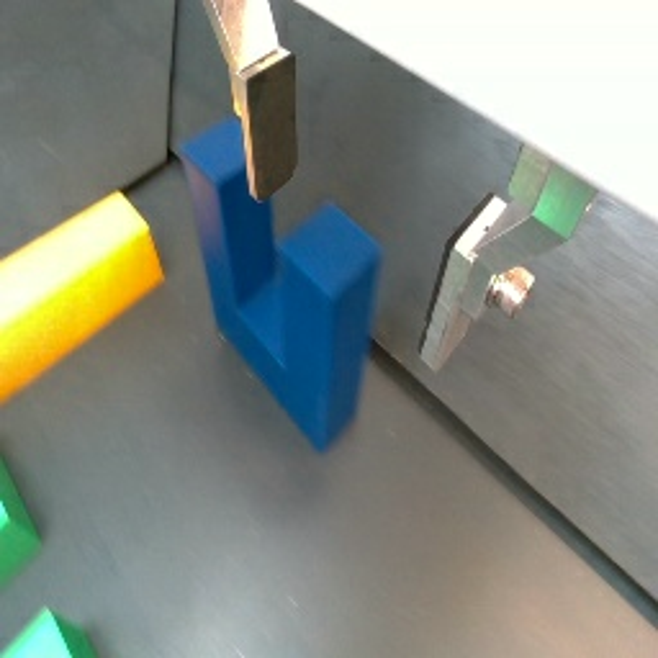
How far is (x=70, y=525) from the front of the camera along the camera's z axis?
0.661ft

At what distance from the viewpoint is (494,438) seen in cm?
22.0

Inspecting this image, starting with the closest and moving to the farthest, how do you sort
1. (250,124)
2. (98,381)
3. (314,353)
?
(250,124) < (314,353) < (98,381)

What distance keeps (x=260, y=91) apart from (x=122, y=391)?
17.1cm

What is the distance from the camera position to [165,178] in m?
0.336

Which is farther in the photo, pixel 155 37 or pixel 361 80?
pixel 155 37

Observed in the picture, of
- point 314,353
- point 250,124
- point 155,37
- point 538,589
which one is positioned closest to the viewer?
point 250,124

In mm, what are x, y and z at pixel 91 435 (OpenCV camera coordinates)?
(-130, 44, 225)

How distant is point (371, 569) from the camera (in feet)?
0.650

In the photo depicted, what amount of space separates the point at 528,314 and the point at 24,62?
351 millimetres

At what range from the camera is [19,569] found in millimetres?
191

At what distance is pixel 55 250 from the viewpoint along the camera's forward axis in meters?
0.239

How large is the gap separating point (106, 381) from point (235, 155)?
135mm

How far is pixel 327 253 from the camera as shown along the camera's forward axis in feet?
0.517

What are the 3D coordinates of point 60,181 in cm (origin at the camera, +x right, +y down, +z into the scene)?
(-19.1, -8.3, 29.2)

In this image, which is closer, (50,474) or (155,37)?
(50,474)

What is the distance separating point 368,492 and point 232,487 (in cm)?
7.3

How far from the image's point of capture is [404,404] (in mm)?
243

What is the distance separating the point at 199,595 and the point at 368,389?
0.407 feet

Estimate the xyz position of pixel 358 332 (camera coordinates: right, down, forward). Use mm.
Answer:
(17, 0, 181)

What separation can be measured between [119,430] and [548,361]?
23.6 cm

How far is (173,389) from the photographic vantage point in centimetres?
24.2

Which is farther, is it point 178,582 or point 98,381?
point 98,381
